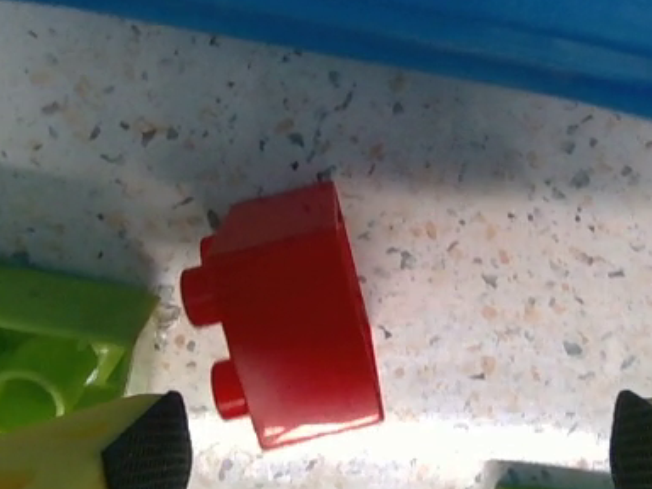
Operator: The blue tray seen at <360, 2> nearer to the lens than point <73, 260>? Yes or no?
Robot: Yes.
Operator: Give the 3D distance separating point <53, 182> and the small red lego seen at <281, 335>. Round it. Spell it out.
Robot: Two inches.
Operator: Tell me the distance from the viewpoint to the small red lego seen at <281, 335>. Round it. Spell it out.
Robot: Four inches.
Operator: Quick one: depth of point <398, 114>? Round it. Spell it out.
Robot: Five inches.
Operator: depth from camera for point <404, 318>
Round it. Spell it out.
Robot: Five inches.
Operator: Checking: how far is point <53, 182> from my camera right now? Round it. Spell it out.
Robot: Five inches.
